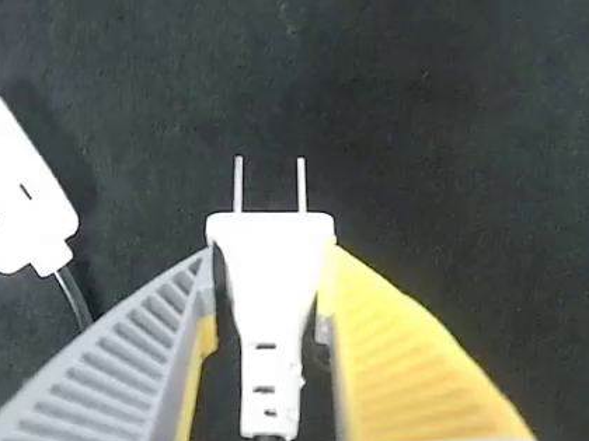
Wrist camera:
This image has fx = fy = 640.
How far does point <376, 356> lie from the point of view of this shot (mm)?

100 mm.

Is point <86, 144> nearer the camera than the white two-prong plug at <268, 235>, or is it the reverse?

The nearer one is the white two-prong plug at <268, 235>.

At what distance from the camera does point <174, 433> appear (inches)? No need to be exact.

Maybe 4 in.

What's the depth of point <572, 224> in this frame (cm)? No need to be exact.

It's 28 cm away.

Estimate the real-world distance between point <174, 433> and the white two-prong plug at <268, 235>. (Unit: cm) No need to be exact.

I get 5 cm.

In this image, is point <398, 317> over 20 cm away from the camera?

no

